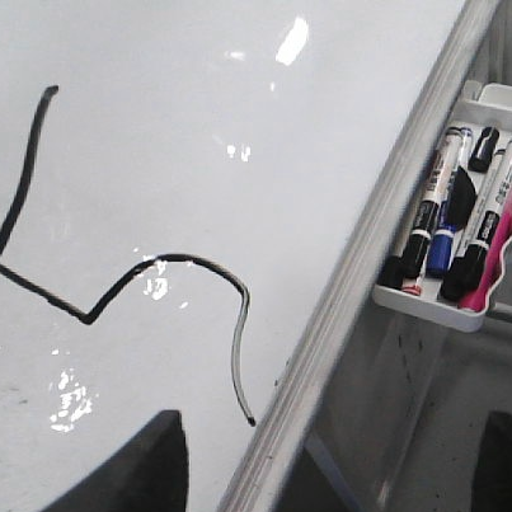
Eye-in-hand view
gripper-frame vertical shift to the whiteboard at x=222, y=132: 3.8 cm up
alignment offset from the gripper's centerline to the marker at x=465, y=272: 10.0 cm to the right; 8.2 cm down
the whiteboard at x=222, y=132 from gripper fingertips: 17.2 cm
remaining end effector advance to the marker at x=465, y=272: 32.9 cm
